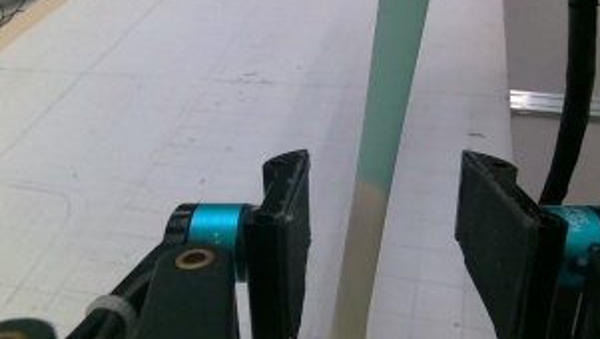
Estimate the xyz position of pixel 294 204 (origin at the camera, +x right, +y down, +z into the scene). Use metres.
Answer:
(-0.001, 0.007, 0.085)

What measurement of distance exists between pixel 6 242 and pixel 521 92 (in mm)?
1269

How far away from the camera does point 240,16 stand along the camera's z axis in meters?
0.451

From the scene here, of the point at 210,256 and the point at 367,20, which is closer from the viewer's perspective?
the point at 210,256

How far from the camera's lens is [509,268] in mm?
78

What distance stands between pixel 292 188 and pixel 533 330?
52 millimetres

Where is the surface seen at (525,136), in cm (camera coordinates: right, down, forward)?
(60.2, -8.8, 110.0)

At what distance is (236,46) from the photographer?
41.3cm

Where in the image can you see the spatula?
[389,126]

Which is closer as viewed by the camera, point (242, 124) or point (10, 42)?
point (242, 124)

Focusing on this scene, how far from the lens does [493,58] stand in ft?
1.107

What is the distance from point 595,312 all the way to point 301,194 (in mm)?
56

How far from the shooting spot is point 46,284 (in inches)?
10.41

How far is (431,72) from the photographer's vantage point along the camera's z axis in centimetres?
33.7

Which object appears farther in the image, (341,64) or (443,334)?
(341,64)

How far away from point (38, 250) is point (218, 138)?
0.132 meters

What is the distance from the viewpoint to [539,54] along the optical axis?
1.334 m

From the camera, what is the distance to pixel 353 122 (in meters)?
0.312
